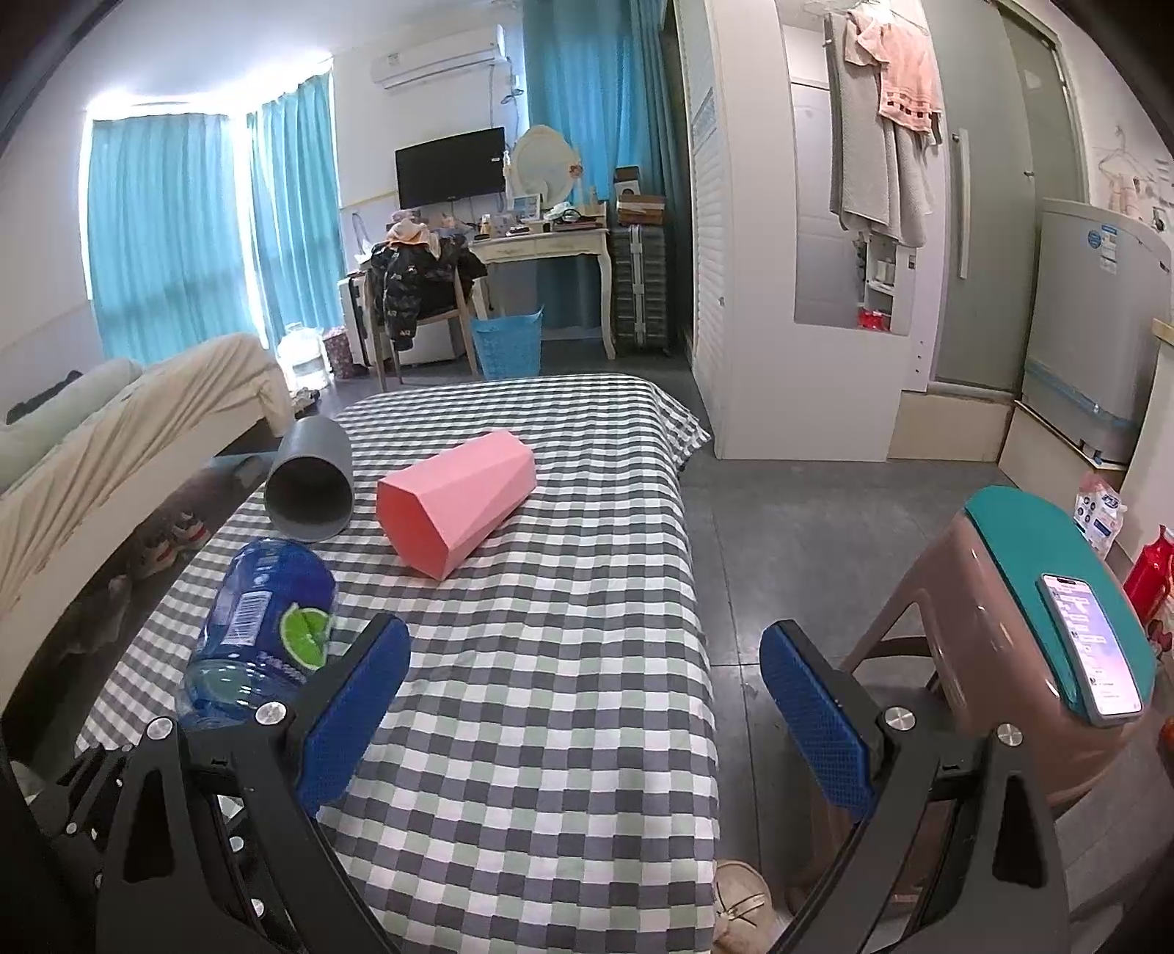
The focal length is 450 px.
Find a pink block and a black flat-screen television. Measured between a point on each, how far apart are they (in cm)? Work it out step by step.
Pink block: pixel (442, 505), depth: about 23.8 cm
Black flat-screen television: pixel (458, 166), depth: about 213.7 cm
Gap in the image plane: about 208.9 cm
Depth gap = 213.7 - 23.8 = 189.9 cm
Distance = sqrt(gap in the image plane^2 + depth gap^2) = sqrt(208.9^2 + 189.9^2) = 282.3 cm
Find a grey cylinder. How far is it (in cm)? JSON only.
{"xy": [312, 481], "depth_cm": 33.8}
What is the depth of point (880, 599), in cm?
82.1
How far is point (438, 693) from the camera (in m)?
0.187
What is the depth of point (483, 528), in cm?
26.3
